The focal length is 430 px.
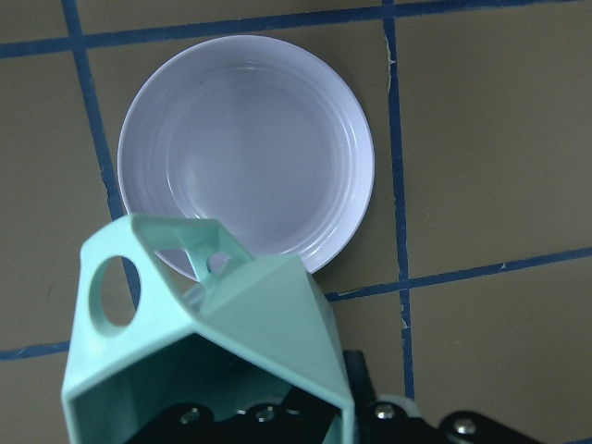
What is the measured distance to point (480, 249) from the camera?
414 millimetres

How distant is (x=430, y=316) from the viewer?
16.77 inches

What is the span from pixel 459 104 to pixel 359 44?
102 mm

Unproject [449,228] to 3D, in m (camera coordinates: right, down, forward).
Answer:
(0.141, 0.004, 0.403)

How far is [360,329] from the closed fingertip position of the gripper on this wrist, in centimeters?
26.7

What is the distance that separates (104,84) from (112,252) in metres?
0.242

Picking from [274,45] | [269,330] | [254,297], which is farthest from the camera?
[274,45]

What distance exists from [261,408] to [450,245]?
332 mm

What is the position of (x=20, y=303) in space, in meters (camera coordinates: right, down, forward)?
(-0.237, 0.068, 0.365)

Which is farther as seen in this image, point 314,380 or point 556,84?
point 556,84

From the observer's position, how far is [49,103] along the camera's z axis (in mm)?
328

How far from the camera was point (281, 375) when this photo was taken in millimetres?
116

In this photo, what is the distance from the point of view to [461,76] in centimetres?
36.7

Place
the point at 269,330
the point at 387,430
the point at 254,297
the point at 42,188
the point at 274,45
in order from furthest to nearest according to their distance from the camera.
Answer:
the point at 42,188
the point at 274,45
the point at 254,297
the point at 269,330
the point at 387,430

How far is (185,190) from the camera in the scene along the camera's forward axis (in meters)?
0.355

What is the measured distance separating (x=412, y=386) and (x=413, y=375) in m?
0.013

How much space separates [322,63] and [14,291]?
0.316 meters

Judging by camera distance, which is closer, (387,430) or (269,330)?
(387,430)

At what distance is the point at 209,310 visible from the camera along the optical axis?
0.121 metres

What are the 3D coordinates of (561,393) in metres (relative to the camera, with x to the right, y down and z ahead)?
(0.293, 0.189, 0.475)

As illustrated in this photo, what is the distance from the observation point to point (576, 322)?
45.3 cm

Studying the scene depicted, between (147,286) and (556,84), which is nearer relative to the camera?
(147,286)

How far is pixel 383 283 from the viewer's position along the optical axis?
1.341 ft

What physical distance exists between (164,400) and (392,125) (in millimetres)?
287

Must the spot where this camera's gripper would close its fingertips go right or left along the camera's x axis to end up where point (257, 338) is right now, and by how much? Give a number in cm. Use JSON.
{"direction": "left", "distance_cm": 2.4}

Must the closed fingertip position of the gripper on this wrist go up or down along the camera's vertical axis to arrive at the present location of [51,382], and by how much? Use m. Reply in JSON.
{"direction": "down", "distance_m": 0.086}

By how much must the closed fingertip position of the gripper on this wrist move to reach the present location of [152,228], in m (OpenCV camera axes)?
(-0.071, -0.055, 0.010)
